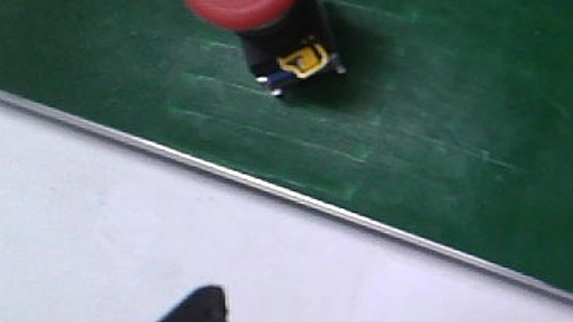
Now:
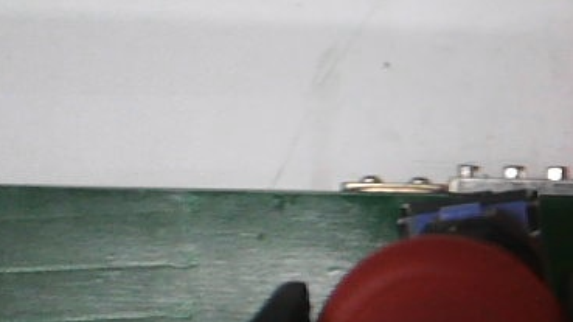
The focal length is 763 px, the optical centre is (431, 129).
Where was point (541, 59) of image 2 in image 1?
out of view
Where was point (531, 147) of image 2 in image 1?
out of view
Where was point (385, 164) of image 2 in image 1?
out of view
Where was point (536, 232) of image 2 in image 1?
on the gripper
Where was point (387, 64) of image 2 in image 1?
out of view
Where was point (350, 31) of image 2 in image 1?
out of view
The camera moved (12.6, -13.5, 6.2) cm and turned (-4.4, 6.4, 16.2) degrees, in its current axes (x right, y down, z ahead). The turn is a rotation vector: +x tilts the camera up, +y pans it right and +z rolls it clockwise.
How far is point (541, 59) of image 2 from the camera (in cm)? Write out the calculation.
Same point in image 1: out of view, so can't triangulate
Depth ≈ 31.1 cm
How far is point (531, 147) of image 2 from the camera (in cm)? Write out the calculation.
Same point in image 1: out of view, so can't triangulate
Depth ≈ 30.5 cm
